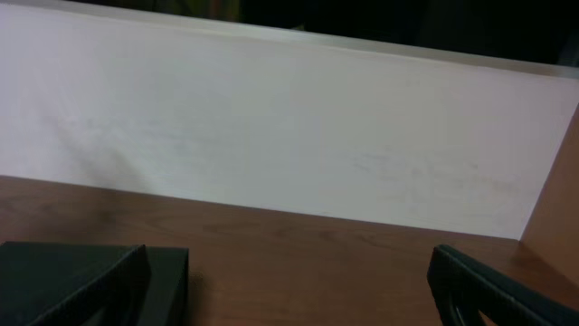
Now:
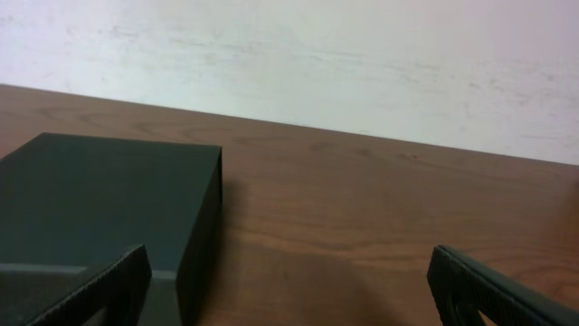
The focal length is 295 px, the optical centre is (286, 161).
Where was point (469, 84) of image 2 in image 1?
[413, 171]
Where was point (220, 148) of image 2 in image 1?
[188, 250]
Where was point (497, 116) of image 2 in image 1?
[439, 198]
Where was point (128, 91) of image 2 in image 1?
[97, 179]
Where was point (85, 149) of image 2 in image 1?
[53, 260]
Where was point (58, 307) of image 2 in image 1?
on the gripper
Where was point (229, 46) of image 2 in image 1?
[199, 139]
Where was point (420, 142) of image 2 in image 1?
[376, 222]
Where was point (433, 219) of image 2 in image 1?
[389, 306]
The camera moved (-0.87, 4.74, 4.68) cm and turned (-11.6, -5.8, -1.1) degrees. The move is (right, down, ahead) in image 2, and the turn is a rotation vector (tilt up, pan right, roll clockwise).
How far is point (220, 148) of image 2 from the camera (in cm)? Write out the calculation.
Match in image 1: (188, 250)
Lens distortion: small
Corrected for the turn = (188, 250) rotated by (11.6, 5.8, 1.1) degrees = (222, 185)
Shift in y = 185 - 148 = 37 px
Pixels from centre = 185 - 161 = 24 px
Depth = (focal length * move down - pixels from centre * move ahead) / shift = (295 * 4.74 - 24 * 4.68) / 37 = (1398.3 - 112.32) / 37 = 1285.98 / 37 = 34.8 cm
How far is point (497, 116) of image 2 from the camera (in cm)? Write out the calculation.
Match in image 1: (439, 198)
Lens distortion: small
Corrected for the turn = (439, 198) rotated by (11.6, 5.8, 1.1) degrees = (478, 142)
Shift in y = 142 - 116 = 26 px
Pixels from centre = 142 - 161 = -19 px
Depth = (focal length * move down - pixels from centre * move ahead) / shift = (295 * 4.74 - (-19) * 4.68) / 26 = (1398.3 - (-88.92)) / 26 = 1487.22 / 26 = 57.2 cm
